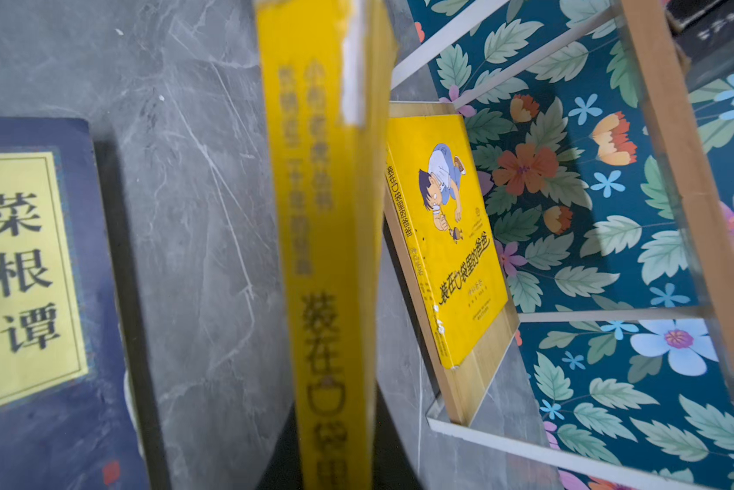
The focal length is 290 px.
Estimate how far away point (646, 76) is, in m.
0.138
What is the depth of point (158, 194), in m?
0.170
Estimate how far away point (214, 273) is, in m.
0.182
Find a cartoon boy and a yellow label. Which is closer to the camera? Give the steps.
Cartoon boy: pixel (440, 182), depth: about 29.0 cm
Yellow label: pixel (28, 347), depth: about 11.6 cm
Comparison: 11.6 < 29.0
Answer: yellow label
